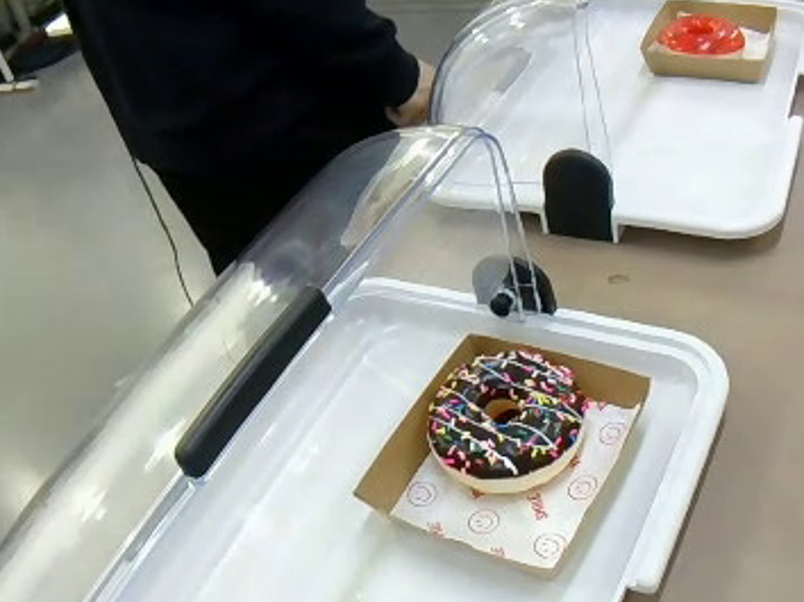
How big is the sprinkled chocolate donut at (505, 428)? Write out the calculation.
Actual size ≈ 8.9 cm
Edge pixels: (430, 421), (582, 421)
Apparent size = 582 − 430 = 152 px
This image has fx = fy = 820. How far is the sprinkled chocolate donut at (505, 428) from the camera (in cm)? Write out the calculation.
Distance from the camera = focal length × actual size ÷ apparent size = 820 × 8.9 ÷ 152 = 48.0 cm
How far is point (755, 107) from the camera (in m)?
0.710
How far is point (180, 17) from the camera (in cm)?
61.2
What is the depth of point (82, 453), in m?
0.329
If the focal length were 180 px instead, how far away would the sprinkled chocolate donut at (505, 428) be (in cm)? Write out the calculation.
Distance from the camera = focal length × actual size ÷ apparent size = 180 × 8.9 ÷ 152 = 10.5 cm
